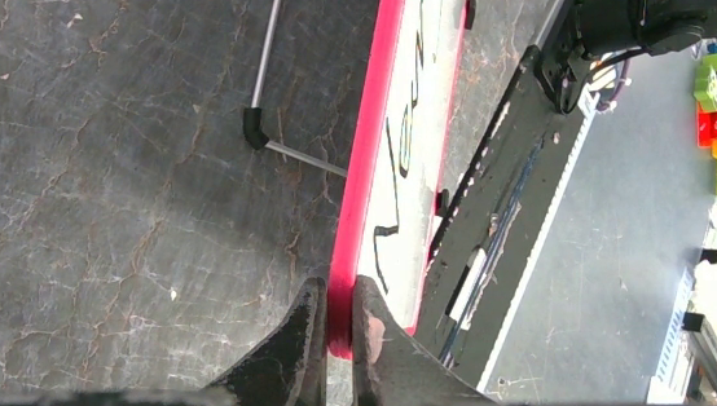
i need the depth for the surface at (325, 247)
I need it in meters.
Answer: 0.379 meters.
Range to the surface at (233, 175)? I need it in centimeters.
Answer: 33.4 centimeters.
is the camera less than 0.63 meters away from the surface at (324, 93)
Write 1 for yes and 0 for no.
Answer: 1
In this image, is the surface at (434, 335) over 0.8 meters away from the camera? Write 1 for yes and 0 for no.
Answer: 0
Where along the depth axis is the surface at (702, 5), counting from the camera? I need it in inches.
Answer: 18.9 inches.
